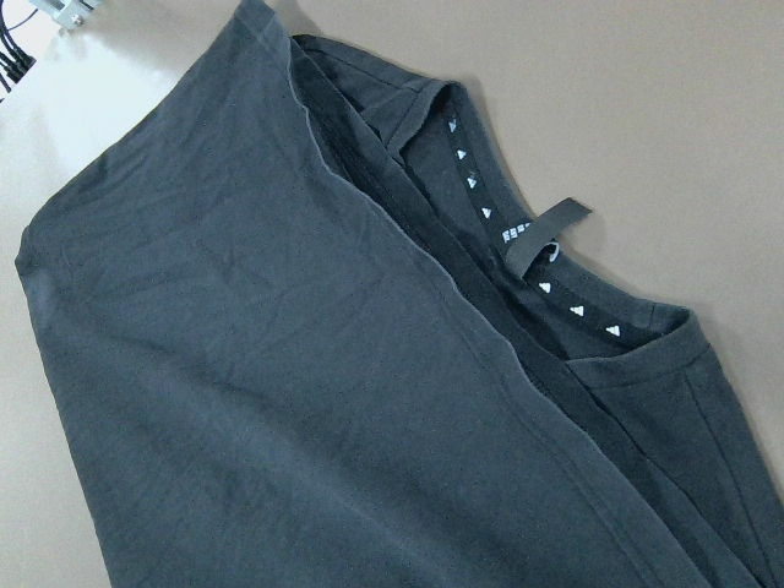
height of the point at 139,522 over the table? Roughly 0.017 m.
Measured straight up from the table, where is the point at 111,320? Roughly 0.020 m.
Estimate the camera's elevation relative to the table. Roughly 0.286 m.
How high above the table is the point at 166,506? Roughly 0.015 m.
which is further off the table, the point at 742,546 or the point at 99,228 The point at 99,228.
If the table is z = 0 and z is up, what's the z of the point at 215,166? Roughly 0.016 m.
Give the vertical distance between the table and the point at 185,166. Roughly 0.017 m.
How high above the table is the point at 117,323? Roughly 0.020 m.
